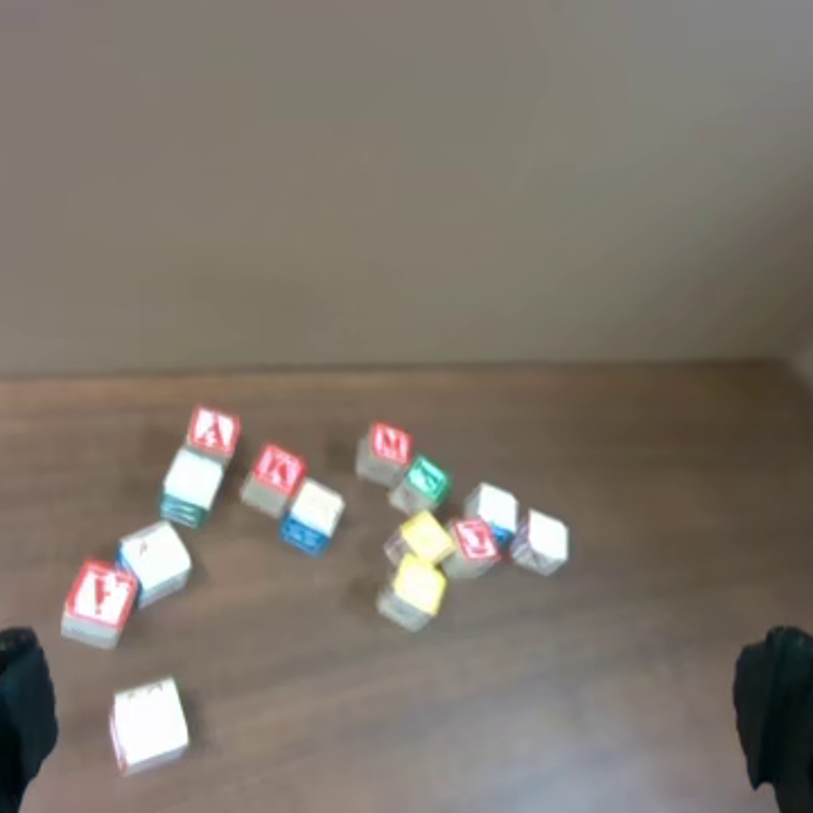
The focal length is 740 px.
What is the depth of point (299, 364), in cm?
58.5
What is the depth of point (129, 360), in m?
0.507
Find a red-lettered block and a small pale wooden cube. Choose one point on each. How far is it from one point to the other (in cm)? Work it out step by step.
Red-lettered block: at (105, 588), depth ~ 39.3 cm
Small pale wooden cube: at (145, 721), depth ~ 36.1 cm
Offset in the image plane ~ 6.7 cm
Depth offset = 39.3 - 36.1 = 3.2 cm
Distance = sqrt(offset in the image plane**2 + depth offset**2) = sqrt(6.7**2 + 3.2**2) = 7.4 cm
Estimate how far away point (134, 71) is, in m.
0.340
